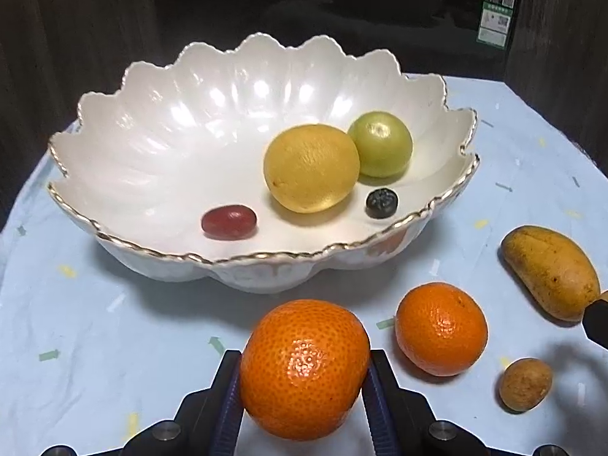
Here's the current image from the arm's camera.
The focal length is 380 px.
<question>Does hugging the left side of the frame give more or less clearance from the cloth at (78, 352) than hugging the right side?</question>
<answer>less</answer>
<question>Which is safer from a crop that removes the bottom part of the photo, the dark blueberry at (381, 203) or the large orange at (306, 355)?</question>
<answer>the dark blueberry</answer>
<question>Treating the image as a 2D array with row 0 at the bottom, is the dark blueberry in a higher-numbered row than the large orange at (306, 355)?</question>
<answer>yes</answer>
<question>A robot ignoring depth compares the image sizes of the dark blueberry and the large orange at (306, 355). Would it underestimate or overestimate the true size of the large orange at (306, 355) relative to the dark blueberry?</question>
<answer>overestimate</answer>
